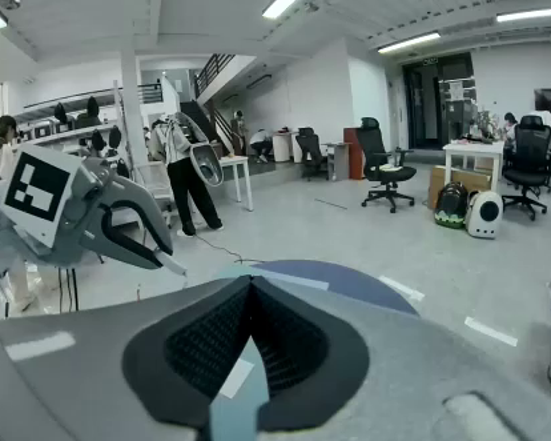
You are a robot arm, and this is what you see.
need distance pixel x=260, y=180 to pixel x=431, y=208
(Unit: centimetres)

~274.2 cm

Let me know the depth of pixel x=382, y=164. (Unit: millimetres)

2348 mm, roughly.

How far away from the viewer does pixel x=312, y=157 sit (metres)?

3.709 m or so.

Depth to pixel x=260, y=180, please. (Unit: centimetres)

I'd say 370.6 cm.

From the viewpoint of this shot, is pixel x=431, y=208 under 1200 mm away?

No.

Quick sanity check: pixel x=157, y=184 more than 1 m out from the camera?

Yes.

